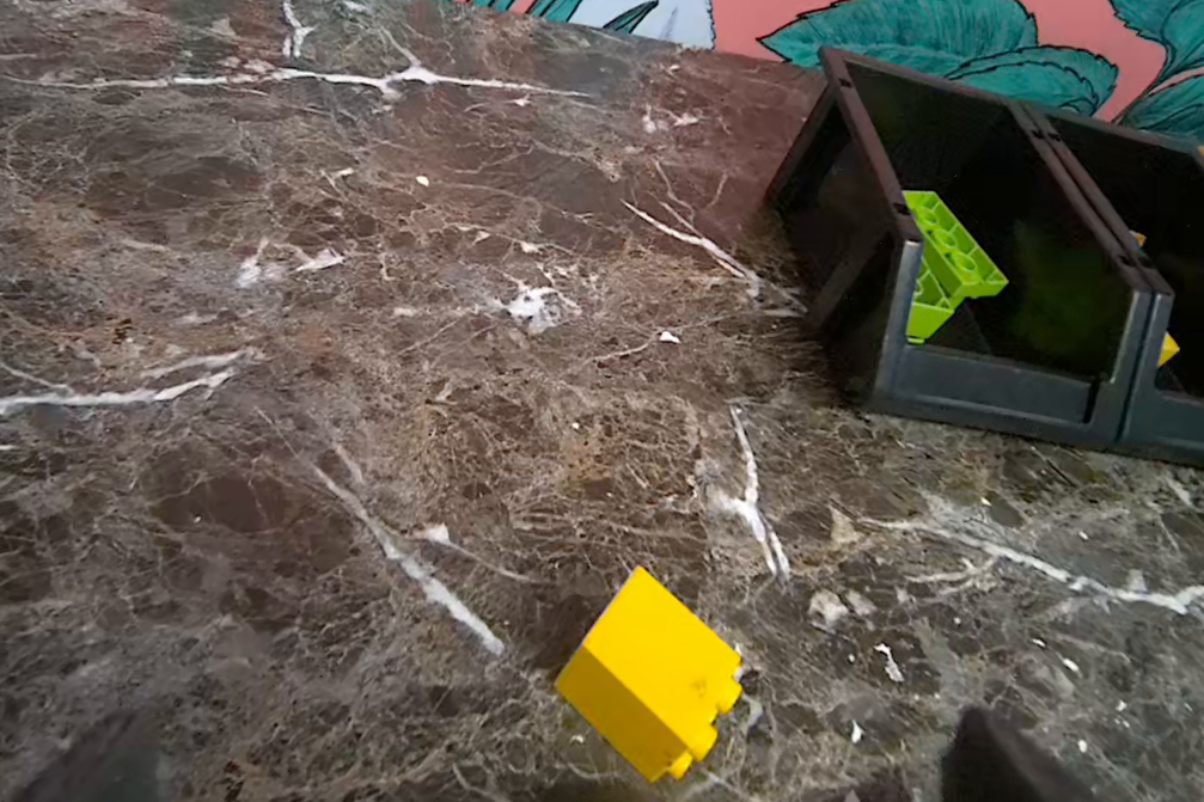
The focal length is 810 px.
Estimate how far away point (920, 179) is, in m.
0.46
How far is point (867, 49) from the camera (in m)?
0.63
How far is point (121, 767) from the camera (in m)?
0.09
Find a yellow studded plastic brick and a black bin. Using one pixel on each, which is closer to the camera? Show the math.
Yellow studded plastic brick: at (648, 680), depth ~ 22.6 cm
Black bin: at (1055, 316), depth ~ 38.0 cm
Depths: 22.6 < 38.0
Closer to the camera: yellow studded plastic brick
